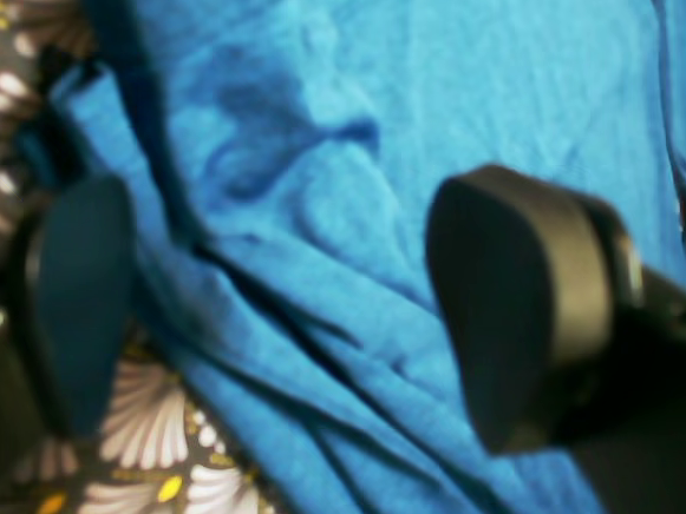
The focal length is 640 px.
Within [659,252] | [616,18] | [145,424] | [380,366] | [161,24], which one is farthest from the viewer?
[659,252]

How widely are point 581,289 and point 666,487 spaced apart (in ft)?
0.08

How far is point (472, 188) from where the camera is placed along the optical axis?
9.3cm

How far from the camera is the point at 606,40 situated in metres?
0.34

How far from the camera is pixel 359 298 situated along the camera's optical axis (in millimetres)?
179

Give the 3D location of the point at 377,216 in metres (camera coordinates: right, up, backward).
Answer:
(0.009, 0.012, -0.186)

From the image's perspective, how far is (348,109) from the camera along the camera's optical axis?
0.532ft

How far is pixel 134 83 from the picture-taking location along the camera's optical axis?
12.2 cm

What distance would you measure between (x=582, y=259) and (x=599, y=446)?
0.03m

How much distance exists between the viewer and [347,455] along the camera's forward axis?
18.5 cm

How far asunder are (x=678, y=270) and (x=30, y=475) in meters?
0.42

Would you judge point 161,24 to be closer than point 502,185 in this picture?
No

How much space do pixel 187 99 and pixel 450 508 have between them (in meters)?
0.16

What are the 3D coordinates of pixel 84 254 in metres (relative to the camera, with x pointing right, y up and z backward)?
(-0.037, 0.000, -0.089)

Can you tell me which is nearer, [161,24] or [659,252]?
[161,24]

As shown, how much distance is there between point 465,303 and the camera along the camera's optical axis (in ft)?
0.32

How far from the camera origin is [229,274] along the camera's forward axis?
15.5 cm

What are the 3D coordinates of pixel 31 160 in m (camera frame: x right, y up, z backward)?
(-0.061, 0.019, -0.121)

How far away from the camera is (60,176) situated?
123 millimetres

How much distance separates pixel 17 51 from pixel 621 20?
1.073 feet

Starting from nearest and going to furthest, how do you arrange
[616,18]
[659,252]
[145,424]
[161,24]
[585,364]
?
1. [585,364]
2. [161,24]
3. [145,424]
4. [616,18]
5. [659,252]

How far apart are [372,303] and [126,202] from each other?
85 mm

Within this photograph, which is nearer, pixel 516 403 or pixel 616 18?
pixel 516 403
